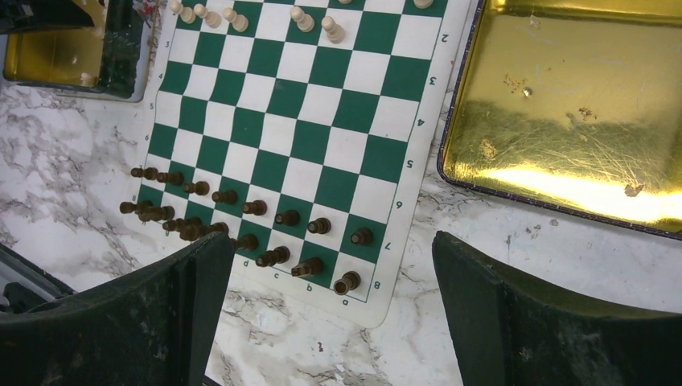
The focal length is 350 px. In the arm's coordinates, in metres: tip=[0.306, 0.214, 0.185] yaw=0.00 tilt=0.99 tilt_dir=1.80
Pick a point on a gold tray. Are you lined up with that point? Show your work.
Gold tray: pixel (562, 137)
Spot straight below the gripper: (402, 230)
Gap right in the image ≈ 0.125 m
Gap up in the image ≈ 0.070 m
Image right, in the arm's axes = (cos(yaw), sin(yaw)) = (cos(0.00), sin(0.00)) = (1.000, 0.000)
Image up, in the arm's axes = (-sin(yaw), cos(yaw)) = (0.000, 1.000)
Move = gap right × image right + gap up × image up = 0.125 × (1.000, 0.000) + 0.070 × (0.000, 1.000) = (0.125, 0.070) m
Goal = tip + move = (0.306, 0.214) + (0.125, 0.070) = (0.431, 0.284) m
Distance to move = √(0.125² + 0.070²) = 0.143 m
Lined up (within 0.02 m)? 0.143 ≥ 0.02, so no
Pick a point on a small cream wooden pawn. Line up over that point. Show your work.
Small cream wooden pawn: pixel (304, 20)
Spot straight below the gripper: (402, 230)
Gap right in the image ≈ -0.084 m
Gap up in the image ≈ 0.198 m
Image right, in the arm's axes = (cos(yaw), sin(yaw)) = (cos(0.00), sin(0.00)) = (1.000, 0.000)
Image up, in the arm's axes = (-sin(yaw), cos(yaw)) = (0.000, 1.000)
Move = gap right × image right + gap up × image up = -0.084 × (1.000, 0.000) + 0.198 × (0.000, 1.000) = (-0.084, 0.198) m
Goal = tip + move = (0.306, 0.214) + (-0.084, 0.198) = (0.222, 0.412) m
Distance to move = √((-0.084)² + 0.198²) = 0.215 m
Lined up already (within 0.02 m)? 0.215 ≥ 0.02, so no
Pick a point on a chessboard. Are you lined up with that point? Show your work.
Chessboard: pixel (287, 129)
Spot straight below the gripper: (402, 230)
Gap right in the image ≈ -0.111 m
Gap up in the image ≈ 0.100 m
Image right, in the arm's axes = (cos(yaw), sin(yaw)) = (cos(0.00), sin(0.00)) = (1.000, 0.000)
Image up, in the arm's axes = (-sin(yaw), cos(yaw)) = (0.000, 1.000)
Move = gap right × image right + gap up × image up = -0.111 × (1.000, 0.000) + 0.100 × (0.000, 1.000) = (-0.111, 0.100) m
Goal = tip + move = (0.306, 0.214) + (-0.111, 0.100) = (0.195, 0.314) m
Distance to move = √((-0.111)² + 0.100²) = 0.149 m
Lined up (within 0.02 m)? 0.149 ≥ 0.02, so no
